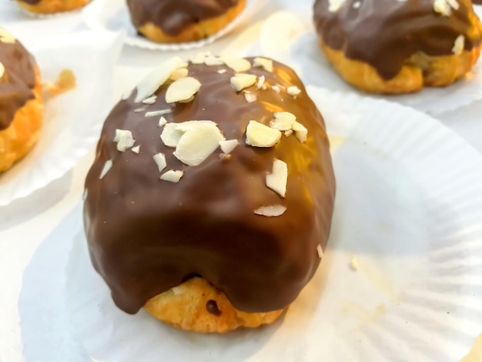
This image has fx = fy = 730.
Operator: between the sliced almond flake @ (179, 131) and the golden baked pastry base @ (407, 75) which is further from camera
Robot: the golden baked pastry base
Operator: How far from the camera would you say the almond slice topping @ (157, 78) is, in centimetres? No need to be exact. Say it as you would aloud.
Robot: twenty-three centimetres
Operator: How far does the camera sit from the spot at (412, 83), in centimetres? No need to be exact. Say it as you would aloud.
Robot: thirty centimetres
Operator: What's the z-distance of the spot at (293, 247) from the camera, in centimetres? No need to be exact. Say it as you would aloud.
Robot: twenty centimetres
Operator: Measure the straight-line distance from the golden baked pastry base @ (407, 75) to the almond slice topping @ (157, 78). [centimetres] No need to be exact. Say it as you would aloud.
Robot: twelve centimetres
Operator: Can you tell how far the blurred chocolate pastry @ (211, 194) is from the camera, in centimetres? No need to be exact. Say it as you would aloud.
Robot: twenty centimetres
